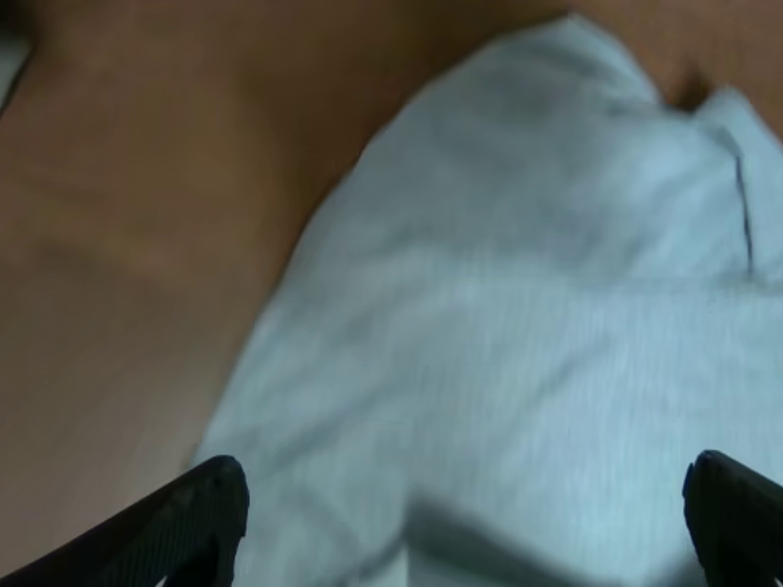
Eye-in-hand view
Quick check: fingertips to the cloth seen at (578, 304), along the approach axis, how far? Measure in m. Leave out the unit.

0.136

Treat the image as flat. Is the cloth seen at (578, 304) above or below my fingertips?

above

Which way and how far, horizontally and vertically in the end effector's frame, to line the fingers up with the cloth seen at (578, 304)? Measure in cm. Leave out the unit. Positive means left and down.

-4.9, 3.4

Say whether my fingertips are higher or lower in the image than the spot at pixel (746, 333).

lower

